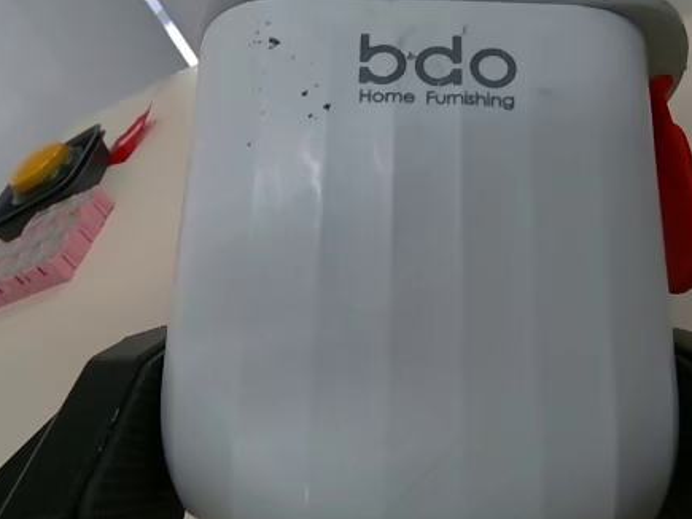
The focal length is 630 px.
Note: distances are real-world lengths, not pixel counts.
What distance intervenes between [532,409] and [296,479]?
25 millimetres

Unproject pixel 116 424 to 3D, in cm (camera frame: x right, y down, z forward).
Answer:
(-2.5, 1.8, 6.7)

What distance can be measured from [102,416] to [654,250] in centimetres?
6.5

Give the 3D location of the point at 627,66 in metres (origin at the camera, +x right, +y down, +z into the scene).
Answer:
(0.035, -0.024, 0.079)

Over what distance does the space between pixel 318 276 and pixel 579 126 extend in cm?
3.5

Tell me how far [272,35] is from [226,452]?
5.0cm

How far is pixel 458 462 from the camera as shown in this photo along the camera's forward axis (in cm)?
6.2

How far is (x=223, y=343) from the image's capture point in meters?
0.069

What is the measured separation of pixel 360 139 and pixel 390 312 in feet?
0.068

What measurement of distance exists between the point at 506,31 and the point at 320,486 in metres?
0.057

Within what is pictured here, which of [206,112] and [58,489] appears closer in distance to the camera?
[58,489]

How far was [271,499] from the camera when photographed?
2.49 inches

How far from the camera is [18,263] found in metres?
0.457

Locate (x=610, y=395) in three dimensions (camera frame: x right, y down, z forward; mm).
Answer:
(27, 14, 64)

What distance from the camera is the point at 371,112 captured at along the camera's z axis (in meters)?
0.074

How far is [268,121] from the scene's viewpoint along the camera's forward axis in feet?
0.249

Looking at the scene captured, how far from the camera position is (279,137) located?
7.5cm

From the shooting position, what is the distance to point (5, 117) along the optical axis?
781 millimetres

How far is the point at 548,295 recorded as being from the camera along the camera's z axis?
0.067 m
